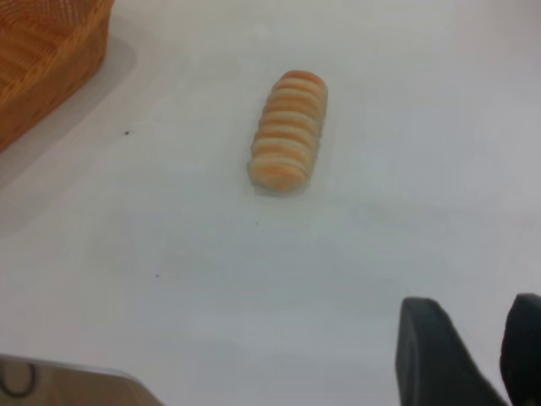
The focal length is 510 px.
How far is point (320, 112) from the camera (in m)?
0.531
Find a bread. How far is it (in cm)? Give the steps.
Location: (286, 139)
Edges: (260, 122), (319, 139)
Span in pixels = √((319 − 260)² + (139 − 122)²) = 61 px
Real span ≈ 6.2 cm
Depth = focal length × real span ÷ span in pixels = 510 × 6.2 ÷ 61 = 51.8 cm
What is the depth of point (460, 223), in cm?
49.3
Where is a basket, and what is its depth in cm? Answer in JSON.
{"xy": [55, 68], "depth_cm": 50.7}
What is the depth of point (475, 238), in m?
0.484
